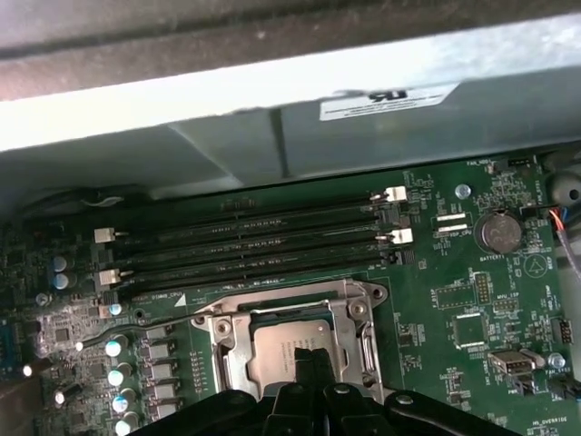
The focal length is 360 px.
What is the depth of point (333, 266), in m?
0.186
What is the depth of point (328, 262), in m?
0.186
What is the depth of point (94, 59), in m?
0.041
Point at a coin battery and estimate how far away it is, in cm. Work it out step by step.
Position in the image: (497, 232)
Edge pixels: (477, 233), (522, 233)
Size in the image = 522 - 477 = 45 px
Actual size ≈ 2.3 cm
Distance from the camera = focal length * actual size / size in the image = 360 * 2.3 / 45 = 18.4 cm
